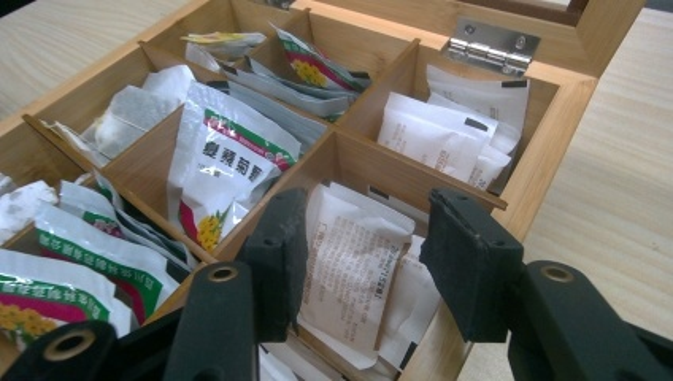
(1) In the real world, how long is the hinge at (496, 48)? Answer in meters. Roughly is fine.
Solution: Approx. 0.04 m
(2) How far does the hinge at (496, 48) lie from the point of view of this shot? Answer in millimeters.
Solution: Approx. 161 mm
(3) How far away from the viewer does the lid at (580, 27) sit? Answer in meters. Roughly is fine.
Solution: Approx. 0.14 m
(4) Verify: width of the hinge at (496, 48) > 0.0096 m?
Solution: Yes
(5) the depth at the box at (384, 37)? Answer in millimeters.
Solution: Approx. 179 mm
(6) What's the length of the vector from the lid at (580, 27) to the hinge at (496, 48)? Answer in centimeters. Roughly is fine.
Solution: Approx. 3 cm
